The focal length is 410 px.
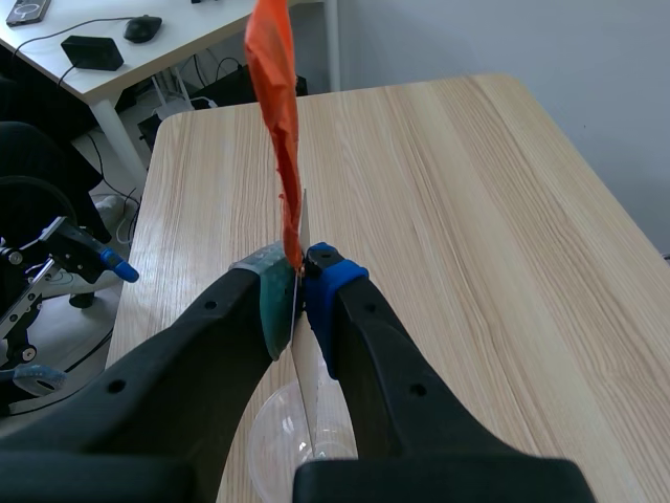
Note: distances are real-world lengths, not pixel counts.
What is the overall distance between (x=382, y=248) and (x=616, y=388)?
0.263 m

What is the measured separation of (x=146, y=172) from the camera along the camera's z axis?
920mm

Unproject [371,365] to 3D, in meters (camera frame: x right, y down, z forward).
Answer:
(0.005, 0.021, 0.073)

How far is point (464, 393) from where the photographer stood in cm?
36.9

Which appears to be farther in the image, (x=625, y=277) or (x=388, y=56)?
(x=388, y=56)

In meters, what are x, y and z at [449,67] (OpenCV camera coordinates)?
(0.283, -0.477, 1.069)

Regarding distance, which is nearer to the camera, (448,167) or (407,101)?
(448,167)

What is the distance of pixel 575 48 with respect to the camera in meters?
0.802

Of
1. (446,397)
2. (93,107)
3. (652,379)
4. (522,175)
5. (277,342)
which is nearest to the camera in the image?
(446,397)

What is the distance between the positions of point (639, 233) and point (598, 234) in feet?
0.154

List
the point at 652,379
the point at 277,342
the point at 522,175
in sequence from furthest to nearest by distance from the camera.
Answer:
1. the point at 522,175
2. the point at 652,379
3. the point at 277,342

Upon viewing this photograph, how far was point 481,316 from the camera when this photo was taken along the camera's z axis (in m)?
0.417

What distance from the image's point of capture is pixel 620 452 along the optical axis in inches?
13.00

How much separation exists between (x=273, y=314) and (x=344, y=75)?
58.88 inches

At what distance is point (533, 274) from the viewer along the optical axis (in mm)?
444

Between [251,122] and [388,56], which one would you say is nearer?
[251,122]

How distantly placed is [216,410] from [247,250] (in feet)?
1.370

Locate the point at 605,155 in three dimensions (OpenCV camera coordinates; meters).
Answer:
(0.568, -0.202, 0.872)

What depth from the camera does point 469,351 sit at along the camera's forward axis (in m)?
0.395

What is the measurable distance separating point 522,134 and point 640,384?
37.0cm

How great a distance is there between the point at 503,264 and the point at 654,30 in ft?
1.909

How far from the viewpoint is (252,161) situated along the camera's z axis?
593mm

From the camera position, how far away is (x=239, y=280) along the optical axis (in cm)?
9.7
